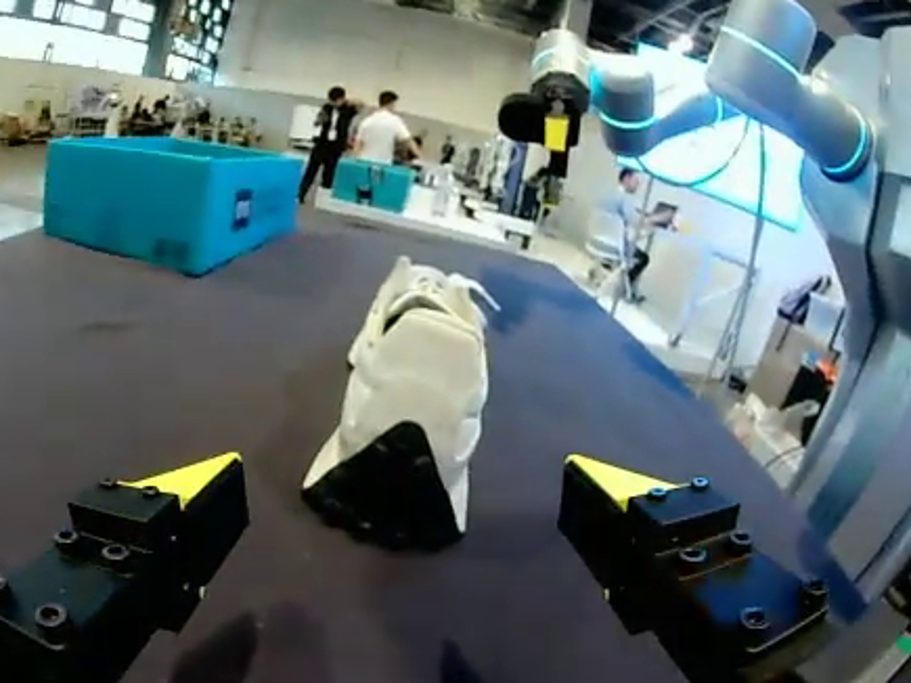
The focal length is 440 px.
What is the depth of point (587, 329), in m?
0.653
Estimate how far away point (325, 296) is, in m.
0.532
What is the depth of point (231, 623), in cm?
13.6
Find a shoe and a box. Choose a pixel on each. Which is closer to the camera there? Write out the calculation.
Shoe: at (390, 478), depth ≈ 18.8 cm
Box: at (380, 185), depth ≈ 166.5 cm
Compare the depths: 18.8 < 166.5
Closer: shoe
